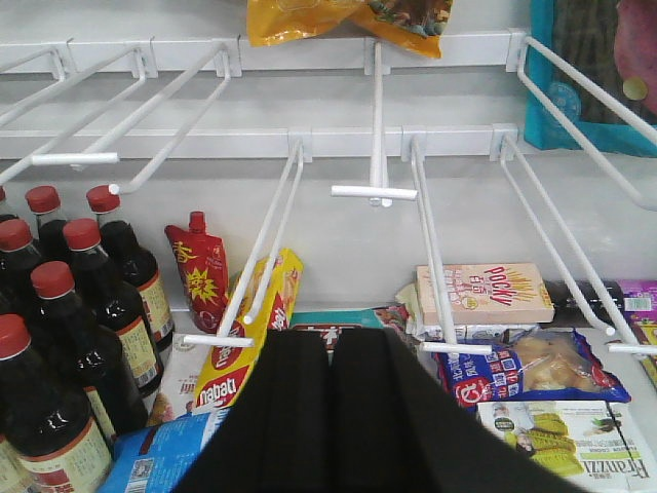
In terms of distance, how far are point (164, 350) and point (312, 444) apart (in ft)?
2.05

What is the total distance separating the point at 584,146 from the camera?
34.6cm

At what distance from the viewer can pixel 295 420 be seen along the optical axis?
0.08 m

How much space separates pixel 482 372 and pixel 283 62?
390 millimetres

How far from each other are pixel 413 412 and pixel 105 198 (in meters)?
0.53

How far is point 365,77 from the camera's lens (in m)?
0.53

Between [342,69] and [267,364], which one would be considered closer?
[267,364]

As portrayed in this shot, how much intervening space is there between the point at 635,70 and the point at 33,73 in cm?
57.2

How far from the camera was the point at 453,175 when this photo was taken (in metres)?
0.59

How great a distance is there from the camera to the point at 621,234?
64.6cm

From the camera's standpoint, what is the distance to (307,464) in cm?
7.2

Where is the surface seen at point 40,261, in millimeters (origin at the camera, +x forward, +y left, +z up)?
(523, 293, -32)

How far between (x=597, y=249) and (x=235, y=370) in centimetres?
48.3

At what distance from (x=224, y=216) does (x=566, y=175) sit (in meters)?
0.42

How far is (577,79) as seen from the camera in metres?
0.36

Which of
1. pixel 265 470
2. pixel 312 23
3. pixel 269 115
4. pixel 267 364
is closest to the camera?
pixel 265 470

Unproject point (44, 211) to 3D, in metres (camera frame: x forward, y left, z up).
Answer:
(0.551, 0.305, 0.021)

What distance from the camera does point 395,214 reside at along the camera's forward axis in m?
0.62

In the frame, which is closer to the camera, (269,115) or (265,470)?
(265,470)

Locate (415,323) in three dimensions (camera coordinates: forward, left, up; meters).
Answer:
(0.625, -0.110, -0.115)

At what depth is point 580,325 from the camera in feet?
2.09

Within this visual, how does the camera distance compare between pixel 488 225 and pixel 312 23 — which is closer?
pixel 312 23

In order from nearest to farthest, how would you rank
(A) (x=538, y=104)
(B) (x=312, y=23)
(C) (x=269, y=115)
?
(B) (x=312, y=23) → (A) (x=538, y=104) → (C) (x=269, y=115)
